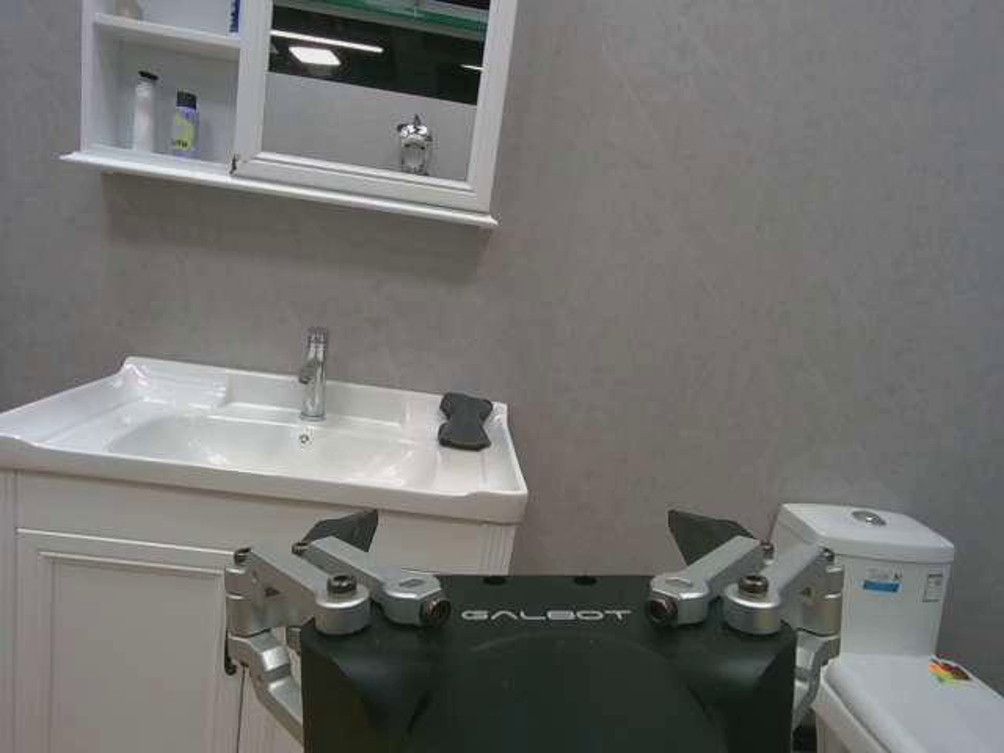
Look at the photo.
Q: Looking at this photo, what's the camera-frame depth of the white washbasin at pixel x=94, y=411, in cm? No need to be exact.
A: around 108 cm
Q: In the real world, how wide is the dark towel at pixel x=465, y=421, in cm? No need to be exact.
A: around 8 cm
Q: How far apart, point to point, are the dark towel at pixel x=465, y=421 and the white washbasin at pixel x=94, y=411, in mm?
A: around 672 mm
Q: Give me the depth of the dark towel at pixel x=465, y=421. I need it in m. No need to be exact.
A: around 1.24 m
